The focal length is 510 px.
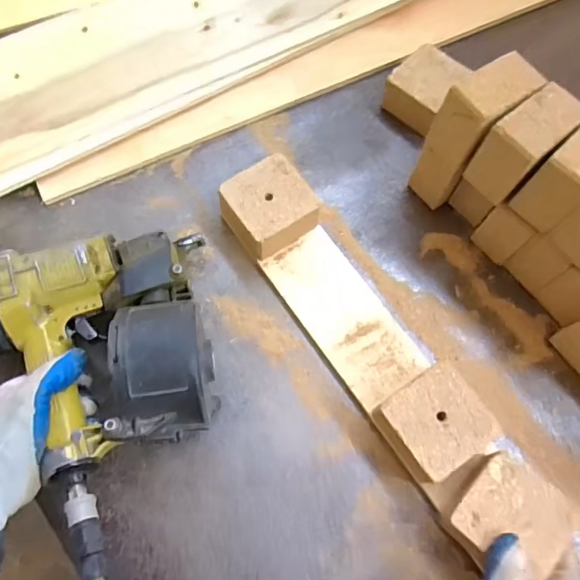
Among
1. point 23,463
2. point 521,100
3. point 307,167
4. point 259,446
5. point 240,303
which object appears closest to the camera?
point 23,463

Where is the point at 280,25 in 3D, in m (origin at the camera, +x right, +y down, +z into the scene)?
(-0.013, -0.361, 0.693)

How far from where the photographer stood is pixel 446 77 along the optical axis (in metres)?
0.66

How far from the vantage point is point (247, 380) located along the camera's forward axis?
0.57 metres

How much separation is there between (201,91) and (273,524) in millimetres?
540

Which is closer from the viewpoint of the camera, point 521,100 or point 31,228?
point 521,100

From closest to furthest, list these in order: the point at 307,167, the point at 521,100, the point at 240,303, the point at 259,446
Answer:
the point at 521,100, the point at 259,446, the point at 240,303, the point at 307,167

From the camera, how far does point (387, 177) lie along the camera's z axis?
0.66 meters

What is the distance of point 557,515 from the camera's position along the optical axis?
1.524 ft

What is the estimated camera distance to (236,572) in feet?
1.65

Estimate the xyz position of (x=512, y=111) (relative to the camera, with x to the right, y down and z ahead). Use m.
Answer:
(0.211, -0.169, 0.482)

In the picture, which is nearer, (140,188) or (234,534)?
(234,534)

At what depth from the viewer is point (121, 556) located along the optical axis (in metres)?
0.51

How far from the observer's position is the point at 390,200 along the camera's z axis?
2.146 ft

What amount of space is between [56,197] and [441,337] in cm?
50.7

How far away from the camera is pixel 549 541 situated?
0.46 meters

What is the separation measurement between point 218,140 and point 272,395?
344mm

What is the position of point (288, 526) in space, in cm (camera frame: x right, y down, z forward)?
(-0.1, 24.1, 51.8)

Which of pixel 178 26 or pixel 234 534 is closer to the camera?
pixel 234 534

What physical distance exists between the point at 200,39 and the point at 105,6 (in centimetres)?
12.2

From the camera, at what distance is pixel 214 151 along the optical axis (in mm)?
671

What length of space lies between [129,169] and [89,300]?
21.6 centimetres

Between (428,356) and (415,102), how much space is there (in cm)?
32.9
